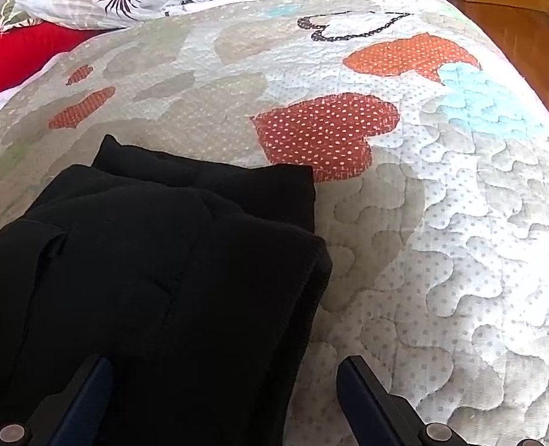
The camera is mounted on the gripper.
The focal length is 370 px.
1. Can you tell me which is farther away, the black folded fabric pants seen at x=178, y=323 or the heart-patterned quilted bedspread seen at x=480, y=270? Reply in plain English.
Of the pair the black folded fabric pants seen at x=178, y=323 and the heart-patterned quilted bedspread seen at x=480, y=270, the one farther out is the heart-patterned quilted bedspread.
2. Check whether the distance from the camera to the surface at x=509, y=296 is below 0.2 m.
Yes
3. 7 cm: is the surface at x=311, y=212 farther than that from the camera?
Yes
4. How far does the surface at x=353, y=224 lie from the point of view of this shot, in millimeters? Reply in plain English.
The range from the camera to the surface at x=353, y=224 is 176 mm.
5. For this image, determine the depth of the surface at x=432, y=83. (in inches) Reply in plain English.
From where the picture was taken, the surface at x=432, y=83 is about 9.5 in away.
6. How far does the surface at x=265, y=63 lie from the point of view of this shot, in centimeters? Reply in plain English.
Relative to the camera, the surface at x=265, y=63 sits at a depth of 31.5 cm.
